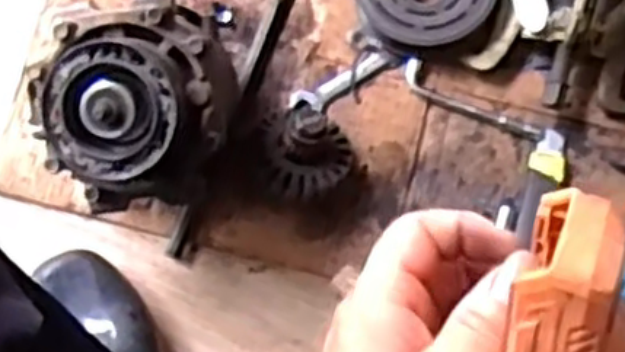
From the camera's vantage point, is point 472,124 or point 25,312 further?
point 472,124

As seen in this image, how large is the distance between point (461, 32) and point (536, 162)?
119 mm

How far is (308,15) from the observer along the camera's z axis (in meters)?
0.824

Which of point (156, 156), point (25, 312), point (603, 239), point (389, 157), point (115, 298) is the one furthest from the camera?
point (389, 157)

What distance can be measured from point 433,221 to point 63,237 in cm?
48.3

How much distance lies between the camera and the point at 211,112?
0.653 metres

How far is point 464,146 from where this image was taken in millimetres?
794

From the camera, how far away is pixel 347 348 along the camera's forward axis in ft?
1.076

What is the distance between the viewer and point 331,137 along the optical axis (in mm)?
758

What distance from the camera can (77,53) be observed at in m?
0.616

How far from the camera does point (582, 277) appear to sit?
30.0 centimetres

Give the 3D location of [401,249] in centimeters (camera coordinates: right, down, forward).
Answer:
(3.2, 2.6, 35.0)

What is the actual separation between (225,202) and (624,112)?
1.065 ft

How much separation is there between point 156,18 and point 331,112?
0.198 metres

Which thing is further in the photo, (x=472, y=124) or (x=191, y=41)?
(x=472, y=124)

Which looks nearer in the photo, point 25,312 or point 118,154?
point 25,312

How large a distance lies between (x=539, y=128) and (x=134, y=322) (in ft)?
1.158

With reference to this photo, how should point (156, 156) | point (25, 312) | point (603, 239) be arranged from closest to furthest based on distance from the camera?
point (603, 239)
point (25, 312)
point (156, 156)

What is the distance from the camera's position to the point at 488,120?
31.36 inches

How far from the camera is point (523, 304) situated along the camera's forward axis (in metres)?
0.306

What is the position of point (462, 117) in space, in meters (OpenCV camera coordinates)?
(0.121, -0.048, 0.799)

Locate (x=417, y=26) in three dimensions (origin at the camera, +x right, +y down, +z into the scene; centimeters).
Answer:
(8.2, -11.8, 77.8)

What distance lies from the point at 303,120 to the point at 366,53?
0.109m
